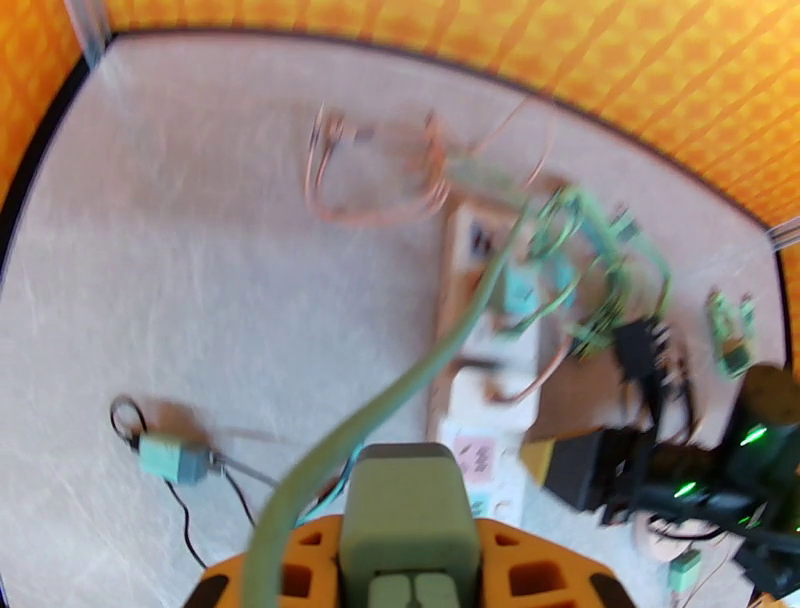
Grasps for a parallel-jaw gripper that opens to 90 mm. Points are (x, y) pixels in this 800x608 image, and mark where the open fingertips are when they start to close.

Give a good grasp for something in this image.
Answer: [[174, 487], [181, 420]]

